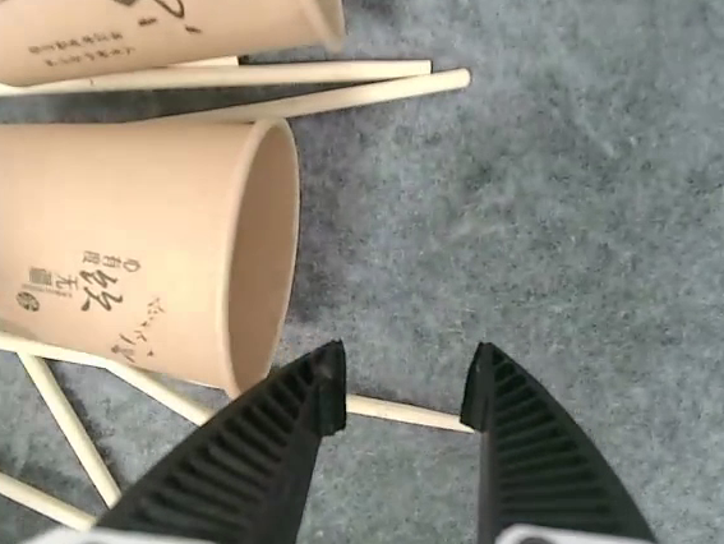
Q: i need the depth for the surface at (293, 67)
A rough figure will do. Spell it out.
A: eighteen centimetres
Q: How far off is the surface at (600, 443) from whoever took this picture? A rough figure will do. Spell it out.
A: twenty centimetres
Q: Depth reading at the surface at (479, 267)? A rough figure will do. Spell it out.
A: nineteen centimetres
Q: Along the viewing direction, how far away is the surface at (317, 138)? A rough figure will do. Spell it out.
A: eighteen centimetres
